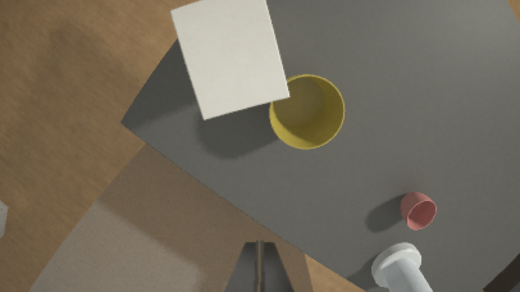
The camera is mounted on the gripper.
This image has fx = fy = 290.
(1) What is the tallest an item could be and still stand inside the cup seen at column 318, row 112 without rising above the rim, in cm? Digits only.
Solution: 5.2
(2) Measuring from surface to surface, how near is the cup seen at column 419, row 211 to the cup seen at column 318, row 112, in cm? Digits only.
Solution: 16.9
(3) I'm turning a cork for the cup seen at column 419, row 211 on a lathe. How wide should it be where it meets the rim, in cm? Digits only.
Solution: 4.8
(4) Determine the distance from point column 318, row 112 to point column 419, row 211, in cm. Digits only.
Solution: 22.6
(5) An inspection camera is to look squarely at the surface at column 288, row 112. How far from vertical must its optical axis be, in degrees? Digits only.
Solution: 0
